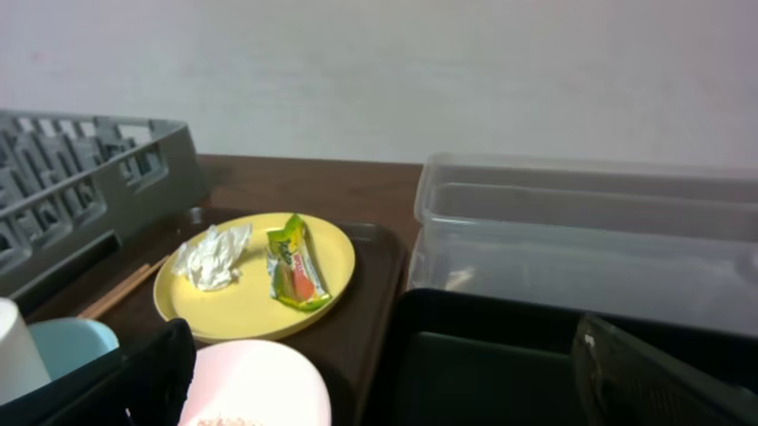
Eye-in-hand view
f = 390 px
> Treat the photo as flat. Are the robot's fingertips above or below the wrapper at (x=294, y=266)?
The robot's fingertips appear below the wrapper at (x=294, y=266) in the photo.
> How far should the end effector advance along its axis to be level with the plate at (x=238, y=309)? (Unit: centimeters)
20.1 cm from the fingertips.
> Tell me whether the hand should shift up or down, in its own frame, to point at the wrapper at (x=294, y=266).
Move the gripper down.
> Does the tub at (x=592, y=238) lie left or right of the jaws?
Going by the photo, right.
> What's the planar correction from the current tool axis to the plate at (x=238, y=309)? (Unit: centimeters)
Shift 12.3 cm left and 15.0 cm down.
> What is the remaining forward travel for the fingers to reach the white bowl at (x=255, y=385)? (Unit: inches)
About 4.2 in.
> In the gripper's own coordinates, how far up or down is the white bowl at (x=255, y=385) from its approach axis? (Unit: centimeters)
Shift 13.6 cm down.
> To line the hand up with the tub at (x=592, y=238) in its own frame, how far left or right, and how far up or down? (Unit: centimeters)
You'd move 20.0 cm right and 9.9 cm down.
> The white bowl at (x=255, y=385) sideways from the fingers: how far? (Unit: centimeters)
It comes to 7.9 cm left.
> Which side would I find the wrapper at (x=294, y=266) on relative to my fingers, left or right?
Easy: left.
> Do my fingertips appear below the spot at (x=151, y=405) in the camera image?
No.
